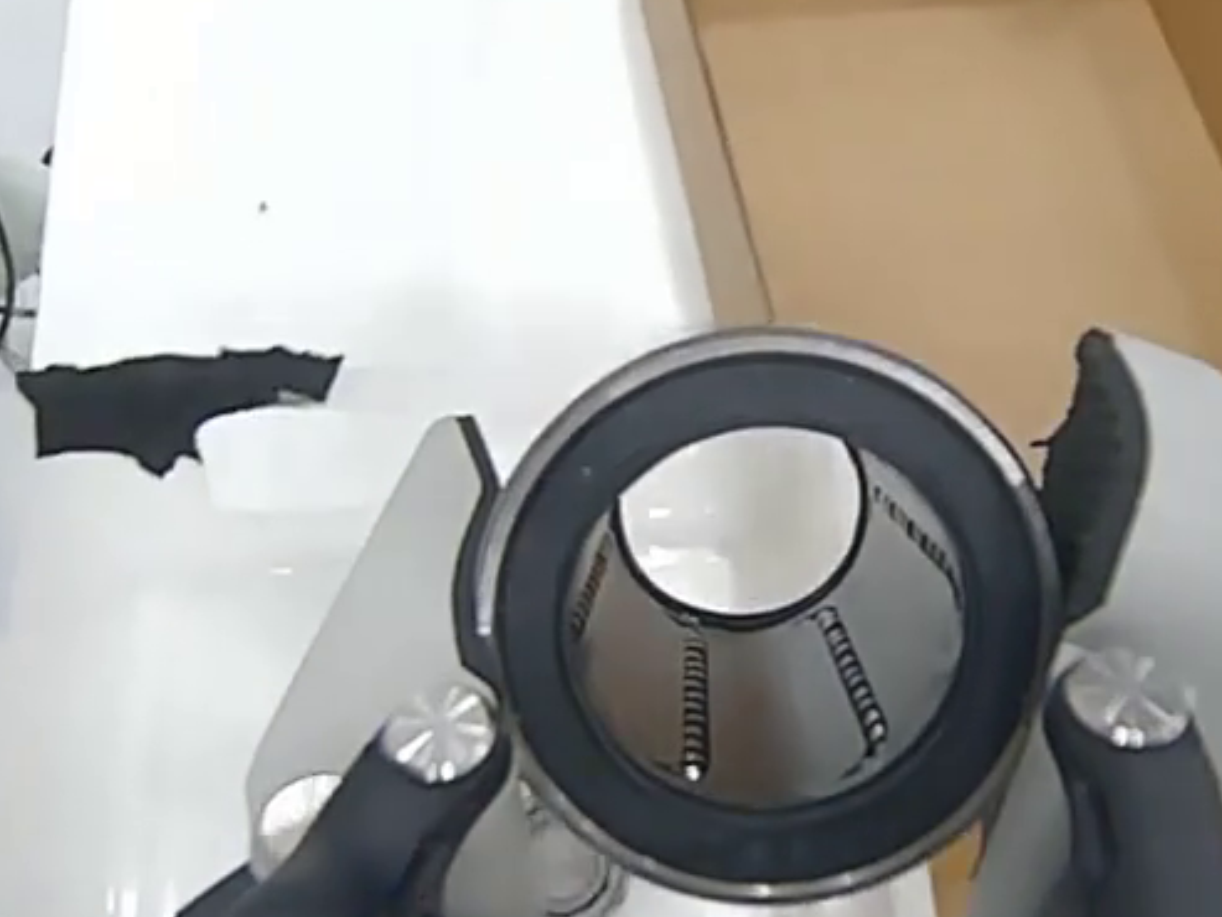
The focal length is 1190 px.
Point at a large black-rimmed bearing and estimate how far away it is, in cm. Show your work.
Pixel: (762, 801)
Endpoints: (667, 350), (877, 875)
Size in the image = √((877 − 667)² + (875 − 350)²) = 565 px
True size ≈ 5.1 cm
Distance = focal length × true size / size in the image = 1190 × 5.1 / 565 = 10.7 cm
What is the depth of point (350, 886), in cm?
7.9
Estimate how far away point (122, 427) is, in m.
0.259
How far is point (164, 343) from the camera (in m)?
0.361
